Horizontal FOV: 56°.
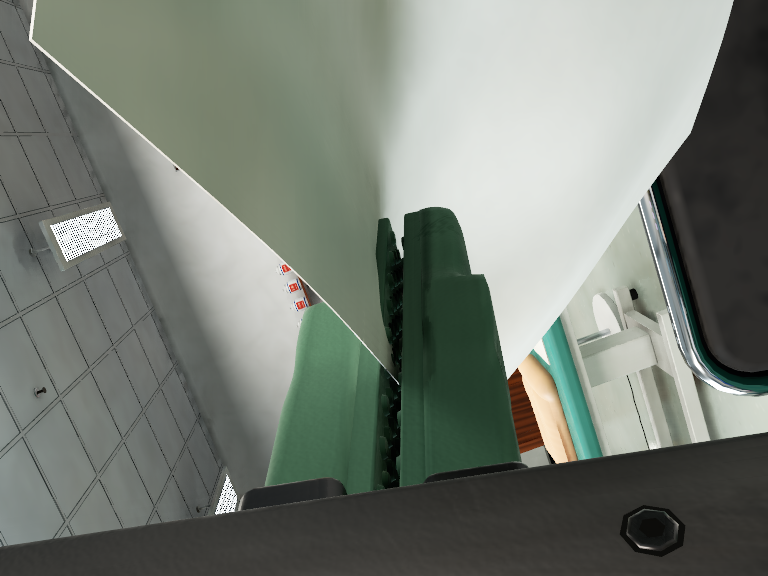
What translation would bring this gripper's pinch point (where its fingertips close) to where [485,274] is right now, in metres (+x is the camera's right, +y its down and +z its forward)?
(0.026, 0.003, 0.071)

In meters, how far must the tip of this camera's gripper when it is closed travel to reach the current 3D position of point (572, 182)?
0.088

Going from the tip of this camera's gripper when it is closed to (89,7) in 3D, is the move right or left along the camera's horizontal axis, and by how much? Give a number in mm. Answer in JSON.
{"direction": "left", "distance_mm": 21}

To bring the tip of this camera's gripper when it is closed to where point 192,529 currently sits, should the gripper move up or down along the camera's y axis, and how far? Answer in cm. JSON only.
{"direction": "down", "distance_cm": 3.0}

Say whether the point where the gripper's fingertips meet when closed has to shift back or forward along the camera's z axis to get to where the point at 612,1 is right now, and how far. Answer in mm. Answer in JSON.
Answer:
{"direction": "forward", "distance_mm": 28}

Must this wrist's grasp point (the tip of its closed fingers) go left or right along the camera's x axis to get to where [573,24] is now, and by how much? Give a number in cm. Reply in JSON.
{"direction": "right", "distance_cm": 4.1}

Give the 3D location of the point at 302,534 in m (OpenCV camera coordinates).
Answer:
(-0.007, 0.022, 0.065)

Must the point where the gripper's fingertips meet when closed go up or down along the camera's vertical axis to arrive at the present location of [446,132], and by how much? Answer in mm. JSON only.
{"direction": "up", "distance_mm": 30}

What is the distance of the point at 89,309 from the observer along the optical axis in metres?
5.724

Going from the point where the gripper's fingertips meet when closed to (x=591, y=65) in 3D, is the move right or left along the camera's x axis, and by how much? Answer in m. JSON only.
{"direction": "right", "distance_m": 0.049}

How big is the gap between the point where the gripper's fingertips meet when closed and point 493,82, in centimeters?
5.0

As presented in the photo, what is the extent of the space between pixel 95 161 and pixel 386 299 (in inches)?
293.37

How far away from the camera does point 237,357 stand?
7.426 metres

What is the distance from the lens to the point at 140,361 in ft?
20.981

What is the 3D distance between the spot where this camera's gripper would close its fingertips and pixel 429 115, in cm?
3.3

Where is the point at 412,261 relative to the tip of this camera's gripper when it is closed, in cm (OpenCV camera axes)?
(0.0, 0.2, -2.3)

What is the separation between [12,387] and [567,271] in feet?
15.192

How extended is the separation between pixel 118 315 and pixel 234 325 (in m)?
1.341

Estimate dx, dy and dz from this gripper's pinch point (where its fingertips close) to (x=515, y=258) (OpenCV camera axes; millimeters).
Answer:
(36, -2, 74)

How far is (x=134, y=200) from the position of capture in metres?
7.038
